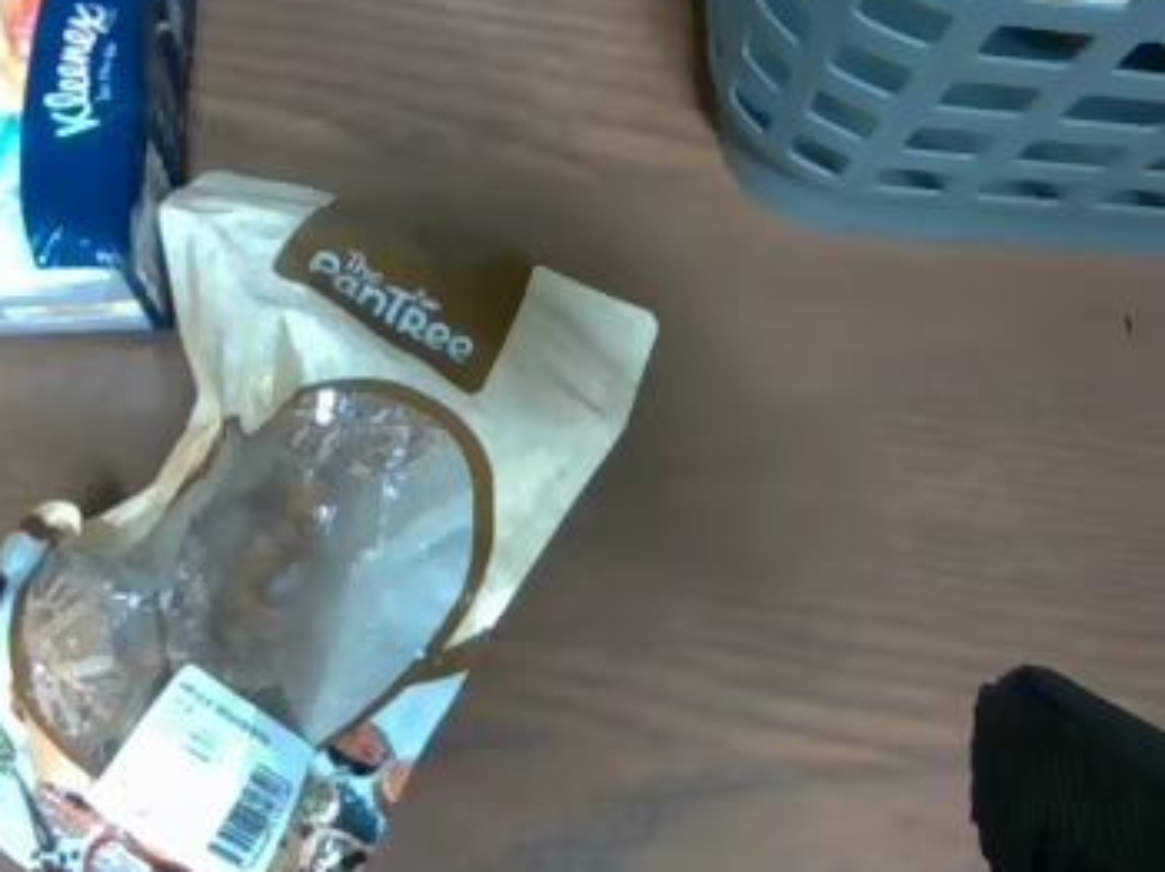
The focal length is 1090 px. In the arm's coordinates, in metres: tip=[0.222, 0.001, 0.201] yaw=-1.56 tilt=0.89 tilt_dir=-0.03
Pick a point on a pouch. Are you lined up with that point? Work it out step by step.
Pouch: at (297, 554)
Going straight down, the gripper lands at: (405, 796)
Error right in the picture ~ -0.030 m
Error up in the picture ~ 0.058 m
Picture right, in the arm's axes = (cos(yaw), sin(yaw)) = (cos(-1.56), sin(-1.56)) = (0.011, -1.000)
Picture up, in the arm's axes = (-sin(yaw), cos(yaw)) = (1.000, 0.011)
Move = error right * picture right + error up * picture up = -0.030 * (0.011, -1.000) + 0.058 * (1.000, 0.011) = (0.058, 0.031) m
Goal = tip + move = (0.222, 0.001) + (0.058, 0.031) = (0.280, 0.032) m
Distance to move = sqrt(0.058**2 + 0.031**2) = 0.066 m
Lined up (within 0.02 m)? 0.066 >= 0.02, so no
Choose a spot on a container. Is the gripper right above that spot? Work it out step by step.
Container: at (980, 41)
Going straight down, the gripper lands at: (405, 796)
Error right in the picture ~ 0.134 m
Error up in the picture ~ 0.168 m
Picture right, in the arm's axes = (cos(yaw), sin(yaw)) = (cos(-1.56), sin(-1.56)) = (0.011, -1.000)
Picture up, in the arm's axes = (-sin(yaw), cos(yaw)) = (1.000, 0.011)
Move = error right * picture right + error up * picture up = 0.134 * (0.011, -1.000) + 0.168 * (1.000, 0.011) = (0.169, -0.132) m
Goal = tip + move = (0.222, 0.001) + (0.169, -0.132) = (0.391, -0.131) m
Distance to move = sqrt(0.169**2 + (-0.132)**2) = 0.214 m
Lined up (within 0.02 m)? 0.214 >= 0.02, so no
